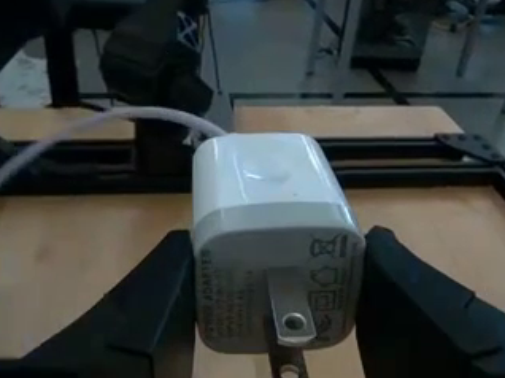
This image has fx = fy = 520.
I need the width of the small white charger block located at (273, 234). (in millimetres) 31 millimeters or so.
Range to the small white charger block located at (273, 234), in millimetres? The depth is 90 millimeters.
